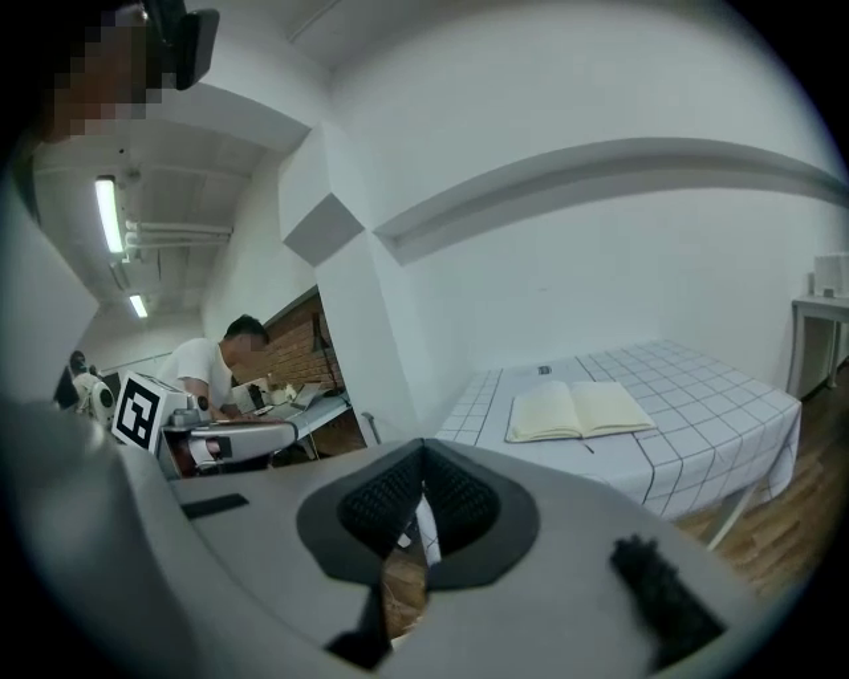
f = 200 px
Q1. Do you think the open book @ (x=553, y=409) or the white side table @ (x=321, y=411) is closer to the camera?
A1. the open book

